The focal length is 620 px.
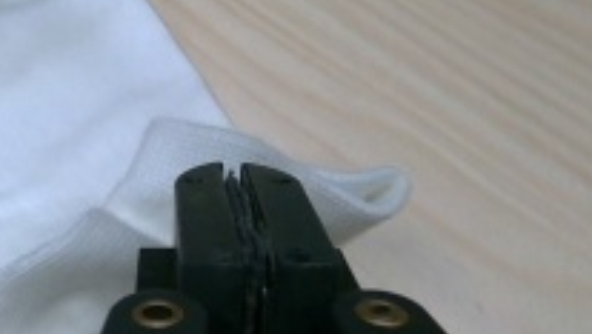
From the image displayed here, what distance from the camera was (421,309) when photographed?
0.08 metres

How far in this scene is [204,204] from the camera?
0.294ft

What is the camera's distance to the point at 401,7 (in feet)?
0.66

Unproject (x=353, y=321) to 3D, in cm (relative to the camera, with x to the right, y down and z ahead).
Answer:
(0.6, 1.7, 7.2)

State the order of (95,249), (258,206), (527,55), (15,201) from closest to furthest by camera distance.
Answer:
(258,206), (95,249), (15,201), (527,55)

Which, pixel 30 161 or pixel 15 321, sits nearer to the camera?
pixel 15 321

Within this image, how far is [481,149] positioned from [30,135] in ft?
0.40

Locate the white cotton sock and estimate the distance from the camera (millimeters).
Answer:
[44,121], 157 millimeters

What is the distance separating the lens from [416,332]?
0.07m

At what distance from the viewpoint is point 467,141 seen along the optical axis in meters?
0.18

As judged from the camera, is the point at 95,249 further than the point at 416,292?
No

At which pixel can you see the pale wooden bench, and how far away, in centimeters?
[499,7], 20.7 centimeters

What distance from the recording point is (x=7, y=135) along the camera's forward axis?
0.15m

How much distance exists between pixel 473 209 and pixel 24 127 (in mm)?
119

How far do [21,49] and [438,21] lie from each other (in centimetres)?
12.4

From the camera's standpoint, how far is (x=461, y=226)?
167mm

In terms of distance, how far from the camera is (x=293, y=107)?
0.18 meters

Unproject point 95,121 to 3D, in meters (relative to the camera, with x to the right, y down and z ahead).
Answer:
(-0.053, -0.012, 0.160)

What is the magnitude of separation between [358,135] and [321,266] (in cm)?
10.2
